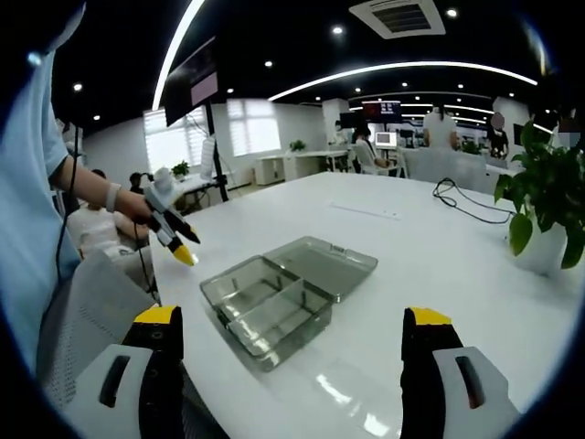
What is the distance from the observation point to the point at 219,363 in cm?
17.5

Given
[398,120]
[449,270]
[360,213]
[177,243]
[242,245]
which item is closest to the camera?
[449,270]

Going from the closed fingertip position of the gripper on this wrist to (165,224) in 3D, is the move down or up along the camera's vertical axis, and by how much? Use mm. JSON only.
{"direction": "up", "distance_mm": 60}

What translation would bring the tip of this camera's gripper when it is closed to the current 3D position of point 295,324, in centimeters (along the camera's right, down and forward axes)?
(-0.1, 7.0, 10.5)

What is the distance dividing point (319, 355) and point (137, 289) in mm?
309

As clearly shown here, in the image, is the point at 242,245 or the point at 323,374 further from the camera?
the point at 242,245

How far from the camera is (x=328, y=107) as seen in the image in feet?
16.105

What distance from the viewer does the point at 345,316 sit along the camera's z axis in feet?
0.758

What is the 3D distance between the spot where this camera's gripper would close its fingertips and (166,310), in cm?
8.6

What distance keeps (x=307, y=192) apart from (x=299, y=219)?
0.318 m

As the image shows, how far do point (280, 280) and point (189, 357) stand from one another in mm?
181

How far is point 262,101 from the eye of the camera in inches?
184.04

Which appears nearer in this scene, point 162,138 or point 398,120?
point 398,120

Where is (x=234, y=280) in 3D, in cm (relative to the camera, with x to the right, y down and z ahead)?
(-9.5, 9.1, 29.2)

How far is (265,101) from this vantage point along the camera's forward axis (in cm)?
472.0

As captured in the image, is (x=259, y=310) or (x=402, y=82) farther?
(x=402, y=82)

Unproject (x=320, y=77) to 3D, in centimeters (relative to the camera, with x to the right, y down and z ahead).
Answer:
(67.8, -365.4, 378.3)

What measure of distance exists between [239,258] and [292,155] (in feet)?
11.840

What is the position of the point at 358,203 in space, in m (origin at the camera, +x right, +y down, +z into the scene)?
(0.226, -0.070, 0.639)

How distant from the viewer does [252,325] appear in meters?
0.205

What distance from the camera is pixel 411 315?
0.086 metres

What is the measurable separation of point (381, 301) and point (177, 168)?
3.503 m

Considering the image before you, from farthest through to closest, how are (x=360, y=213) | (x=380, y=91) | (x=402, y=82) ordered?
(x=380, y=91)
(x=402, y=82)
(x=360, y=213)

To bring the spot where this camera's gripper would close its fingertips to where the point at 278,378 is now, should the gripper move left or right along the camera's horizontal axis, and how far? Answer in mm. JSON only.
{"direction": "left", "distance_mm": 20}

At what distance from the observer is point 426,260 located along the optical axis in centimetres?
30.1

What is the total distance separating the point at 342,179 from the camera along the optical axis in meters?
1.046

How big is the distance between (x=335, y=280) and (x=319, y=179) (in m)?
0.911
